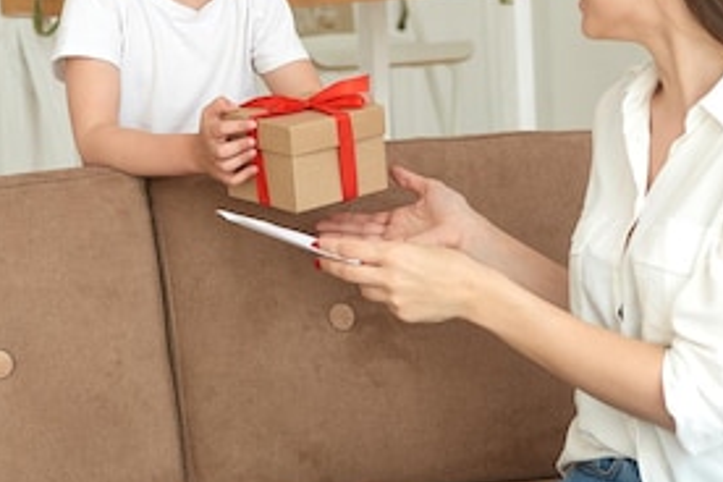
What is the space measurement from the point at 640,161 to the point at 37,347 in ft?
2.25

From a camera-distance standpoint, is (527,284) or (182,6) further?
(182,6)

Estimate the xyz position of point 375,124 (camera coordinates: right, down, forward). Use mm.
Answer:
(15, -120, 2403)

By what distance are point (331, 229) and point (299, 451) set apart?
26cm

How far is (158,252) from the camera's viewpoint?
260 centimetres

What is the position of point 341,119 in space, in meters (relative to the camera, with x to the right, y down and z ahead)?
(-0.02, -0.12, 2.37)

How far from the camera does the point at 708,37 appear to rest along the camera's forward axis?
220 cm

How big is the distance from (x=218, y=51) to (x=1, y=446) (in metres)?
0.65

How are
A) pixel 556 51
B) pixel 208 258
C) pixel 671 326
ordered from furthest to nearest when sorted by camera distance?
1. pixel 556 51
2. pixel 208 258
3. pixel 671 326

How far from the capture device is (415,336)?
264 cm

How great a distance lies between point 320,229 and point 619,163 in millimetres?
339

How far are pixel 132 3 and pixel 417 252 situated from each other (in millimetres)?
831

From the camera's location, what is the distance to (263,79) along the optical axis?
2.99m

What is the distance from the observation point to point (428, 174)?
2.66m

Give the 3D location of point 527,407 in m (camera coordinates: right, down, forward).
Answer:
(0.19, 0.19, 2.65)

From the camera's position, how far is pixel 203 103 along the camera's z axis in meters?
2.89

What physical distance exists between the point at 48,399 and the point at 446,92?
3144mm

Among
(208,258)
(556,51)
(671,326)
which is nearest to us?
(671,326)

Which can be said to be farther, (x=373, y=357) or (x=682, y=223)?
(x=373, y=357)

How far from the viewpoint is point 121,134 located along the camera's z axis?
264cm

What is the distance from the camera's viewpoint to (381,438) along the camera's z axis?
8.55 feet

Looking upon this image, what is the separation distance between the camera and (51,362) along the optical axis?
8.18ft

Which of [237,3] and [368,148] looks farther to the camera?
[237,3]
